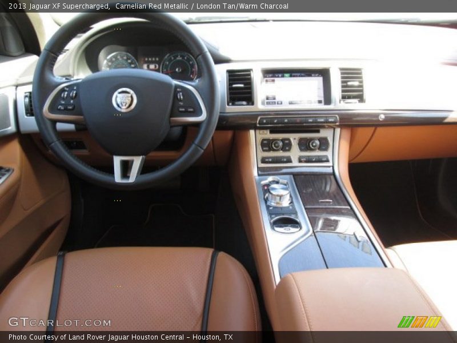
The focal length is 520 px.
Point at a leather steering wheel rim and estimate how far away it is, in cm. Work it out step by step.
Location: (52, 82)
Endpoints: (32, 92), (219, 104)
Apparent span = √((219 − 32)² + (104 − 92)²) = 187 px
Actual span ≈ 38.1 cm
Depth = focal length × actual span ÷ apparent span = 520 × 38.1 ÷ 187 = 105.9 cm
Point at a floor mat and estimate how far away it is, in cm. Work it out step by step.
Location: (163, 229)
Endpoints: (102, 236), (213, 224)
Apparent span = √((213 − 102)² + (236 − 224)²) = 112 px
Actual span ≈ 35.1 cm
Depth = focal length × actual span ÷ apparent span = 520 × 35.1 ÷ 112 = 163.0 cm
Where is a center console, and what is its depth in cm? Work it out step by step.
Location: (295, 171)
Endpoints: (277, 63), (336, 294)
Apparent span = √((336 − 277)² + (294 − 63)²) = 238 px
Actual span ≈ 57.2 cm
Depth = focal length × actual span ÷ apparent span = 520 × 57.2 ÷ 238 = 125.0 cm
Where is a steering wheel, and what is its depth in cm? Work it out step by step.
Location: (126, 106)
Endpoints: (32, 99), (217, 111)
Apparent span = √((217 − 32)² + (111 − 99)²) = 185 px
Actual span ≈ 37.6 cm
Depth = focal length × actual span ÷ apparent span = 520 × 37.6 ÷ 185 = 105.7 cm
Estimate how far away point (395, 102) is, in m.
1.27
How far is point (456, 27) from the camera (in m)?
1.48
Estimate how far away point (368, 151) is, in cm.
142.2
